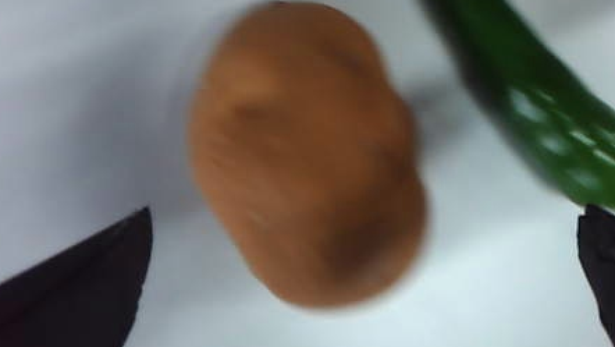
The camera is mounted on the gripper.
1. Actual length of the potato at (x=304, y=135), please. Give it in millimeters.
84 mm
2. the potato at (x=304, y=135) how wide
Give it in millimeters.
60 mm
3. how far away is the potato at (x=304, y=135) from the camera in this shot
Give it in millimeters.
160 mm
